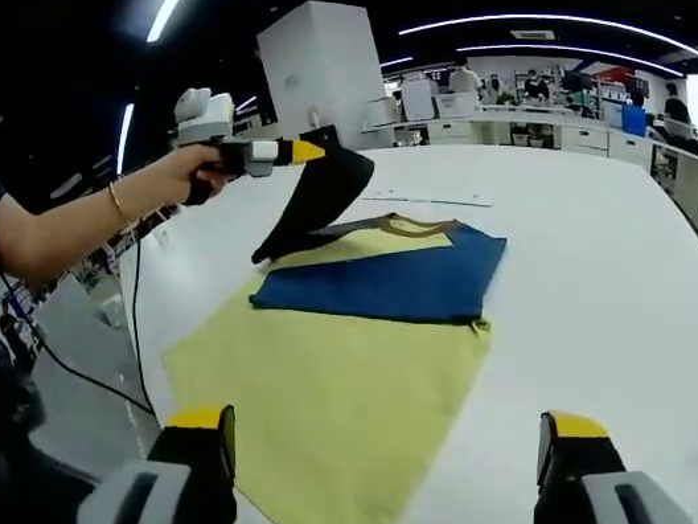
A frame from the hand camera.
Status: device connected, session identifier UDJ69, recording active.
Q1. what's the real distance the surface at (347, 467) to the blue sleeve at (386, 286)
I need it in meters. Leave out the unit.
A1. 0.21

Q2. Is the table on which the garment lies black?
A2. No, the table is white.

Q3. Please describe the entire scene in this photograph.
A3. A yellow shirt with a blue sleeve, a dark sleeve and a brown collar lies on a large white table. A person's hand at the left holds a gripper device with a yellow tip, which is lifting the dark sleeve, while two more yellow-tipped jaws appear at the bottom edge. In the background, people and white counters are visible in a room with bright strip lights on a dark ceiling.

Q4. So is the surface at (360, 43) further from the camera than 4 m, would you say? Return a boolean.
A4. False

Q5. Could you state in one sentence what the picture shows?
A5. The picture shows a multicoloured shirt being handled on a white table with a hand-held gripper device.

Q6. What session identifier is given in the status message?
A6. UDJ69

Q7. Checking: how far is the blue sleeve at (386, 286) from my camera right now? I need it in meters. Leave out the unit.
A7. 0.32

